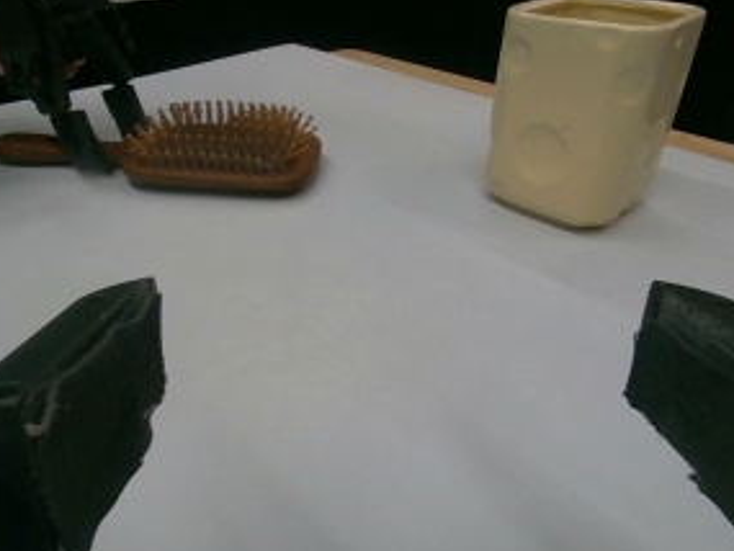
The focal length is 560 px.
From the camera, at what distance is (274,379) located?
0.742 feet

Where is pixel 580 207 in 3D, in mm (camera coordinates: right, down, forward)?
(116, -37, 311)

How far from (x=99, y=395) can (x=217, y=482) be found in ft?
0.43

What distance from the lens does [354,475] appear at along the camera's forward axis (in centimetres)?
19.0

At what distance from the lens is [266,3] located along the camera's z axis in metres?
1.37

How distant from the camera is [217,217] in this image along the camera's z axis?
33.6 centimetres

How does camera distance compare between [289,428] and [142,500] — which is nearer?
[142,500]

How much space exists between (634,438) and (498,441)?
0.161 ft

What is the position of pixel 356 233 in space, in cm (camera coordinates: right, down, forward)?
(-0.6, -2.4, 32.2)

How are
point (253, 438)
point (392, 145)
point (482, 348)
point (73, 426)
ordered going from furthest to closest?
point (392, 145) → point (482, 348) → point (253, 438) → point (73, 426)

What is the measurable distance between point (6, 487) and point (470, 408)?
178 millimetres

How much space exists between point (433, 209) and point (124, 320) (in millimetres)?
283

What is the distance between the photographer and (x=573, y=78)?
281 mm

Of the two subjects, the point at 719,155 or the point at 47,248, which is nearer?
the point at 47,248

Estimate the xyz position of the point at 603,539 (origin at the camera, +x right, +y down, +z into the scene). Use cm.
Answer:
(7.2, 8.1, 17.4)

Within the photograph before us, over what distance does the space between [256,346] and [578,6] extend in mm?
270

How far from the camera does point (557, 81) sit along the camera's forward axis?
0.29 metres

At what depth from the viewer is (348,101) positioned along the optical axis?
513 millimetres

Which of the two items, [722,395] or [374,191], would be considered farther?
[374,191]

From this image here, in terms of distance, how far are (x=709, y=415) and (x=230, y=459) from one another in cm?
15.6

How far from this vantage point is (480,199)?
35.7 cm

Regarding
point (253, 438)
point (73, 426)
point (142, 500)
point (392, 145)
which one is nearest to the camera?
point (73, 426)

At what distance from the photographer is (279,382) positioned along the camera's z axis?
22.5 cm
